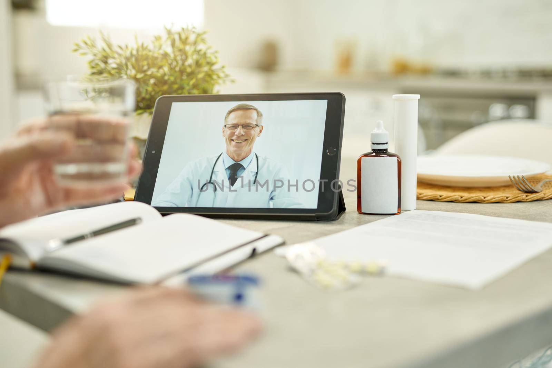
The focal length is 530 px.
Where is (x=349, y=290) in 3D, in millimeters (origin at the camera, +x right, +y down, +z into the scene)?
(72, 105, 522)

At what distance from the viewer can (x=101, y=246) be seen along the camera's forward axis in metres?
0.60

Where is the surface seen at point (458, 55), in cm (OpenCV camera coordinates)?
(138, -98, 402)

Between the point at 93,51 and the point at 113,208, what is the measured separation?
0.53 meters

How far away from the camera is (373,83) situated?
13.7ft

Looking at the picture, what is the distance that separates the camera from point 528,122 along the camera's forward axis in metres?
1.72

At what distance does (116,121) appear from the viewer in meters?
0.61

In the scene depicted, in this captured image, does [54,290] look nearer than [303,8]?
Yes

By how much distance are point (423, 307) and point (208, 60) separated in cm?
86

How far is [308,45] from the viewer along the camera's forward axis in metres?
5.31

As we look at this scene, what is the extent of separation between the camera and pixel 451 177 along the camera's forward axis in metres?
1.05

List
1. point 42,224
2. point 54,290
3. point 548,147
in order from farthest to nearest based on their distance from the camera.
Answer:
point 548,147, point 42,224, point 54,290

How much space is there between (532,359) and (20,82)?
11.7 ft

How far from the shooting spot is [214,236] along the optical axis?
0.66 metres

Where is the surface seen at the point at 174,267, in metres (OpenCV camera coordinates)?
(-0.11, 0.09, 0.55)

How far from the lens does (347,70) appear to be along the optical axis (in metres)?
4.71

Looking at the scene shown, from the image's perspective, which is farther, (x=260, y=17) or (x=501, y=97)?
(x=260, y=17)

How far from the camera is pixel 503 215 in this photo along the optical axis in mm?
862

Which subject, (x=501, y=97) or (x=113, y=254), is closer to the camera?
(x=113, y=254)

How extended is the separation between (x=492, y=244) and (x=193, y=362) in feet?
1.46

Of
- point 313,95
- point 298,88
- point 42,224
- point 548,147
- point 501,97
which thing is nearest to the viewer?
point 42,224

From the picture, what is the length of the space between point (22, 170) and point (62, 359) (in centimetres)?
30

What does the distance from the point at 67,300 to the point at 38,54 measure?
374 centimetres
